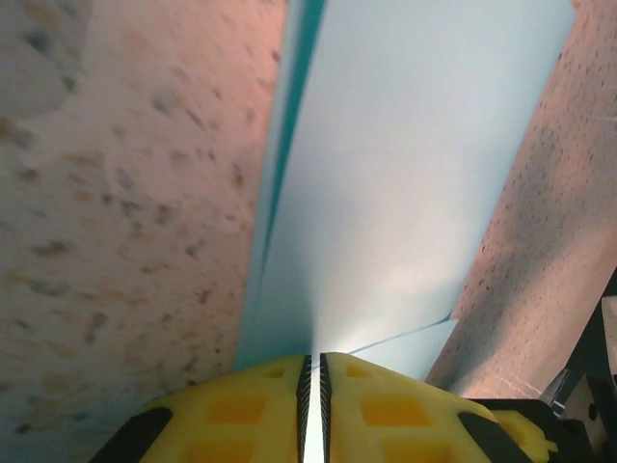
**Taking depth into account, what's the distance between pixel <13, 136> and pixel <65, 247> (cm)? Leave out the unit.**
1.5

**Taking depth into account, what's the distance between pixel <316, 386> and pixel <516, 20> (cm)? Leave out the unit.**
11.3

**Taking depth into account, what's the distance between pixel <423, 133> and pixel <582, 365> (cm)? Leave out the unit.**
66.1

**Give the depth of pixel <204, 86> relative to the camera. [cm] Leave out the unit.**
5.2

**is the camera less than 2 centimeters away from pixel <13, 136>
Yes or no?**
No.

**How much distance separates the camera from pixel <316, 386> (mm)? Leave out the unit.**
103

